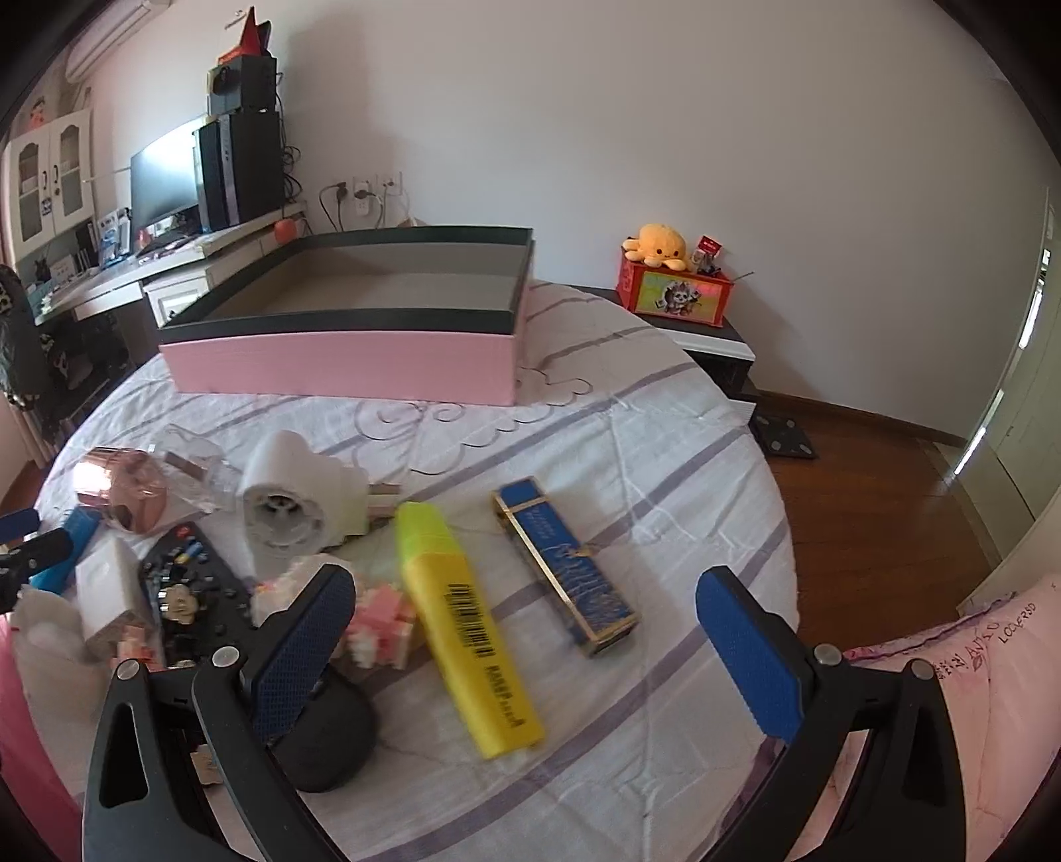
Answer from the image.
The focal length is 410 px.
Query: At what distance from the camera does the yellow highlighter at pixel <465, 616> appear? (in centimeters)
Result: 12.8 centimeters
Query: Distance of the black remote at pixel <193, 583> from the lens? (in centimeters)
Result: 12.7 centimeters
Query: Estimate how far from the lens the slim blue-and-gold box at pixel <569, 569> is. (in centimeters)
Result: 14.6 centimeters
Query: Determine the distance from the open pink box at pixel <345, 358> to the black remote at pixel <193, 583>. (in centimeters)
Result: 15.4 centimeters
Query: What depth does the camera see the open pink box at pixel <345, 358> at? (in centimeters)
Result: 22.6 centimeters
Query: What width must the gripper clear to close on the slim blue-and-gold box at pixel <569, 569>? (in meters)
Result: 0.021 meters
